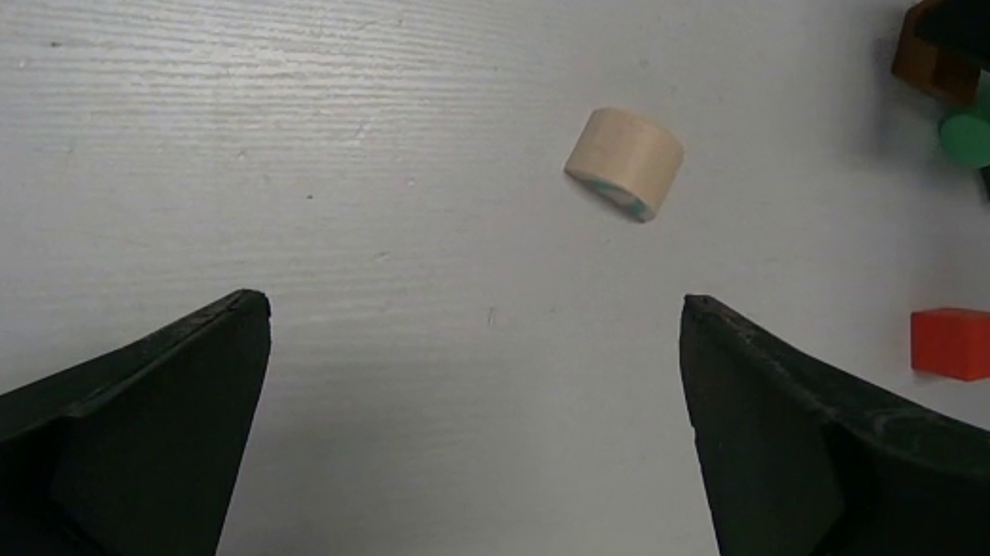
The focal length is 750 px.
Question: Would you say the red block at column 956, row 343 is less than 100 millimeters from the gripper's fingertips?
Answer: No.

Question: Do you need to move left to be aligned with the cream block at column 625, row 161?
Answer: No.

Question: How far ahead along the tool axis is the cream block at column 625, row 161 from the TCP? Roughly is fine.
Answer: Approximately 0.12 meters.

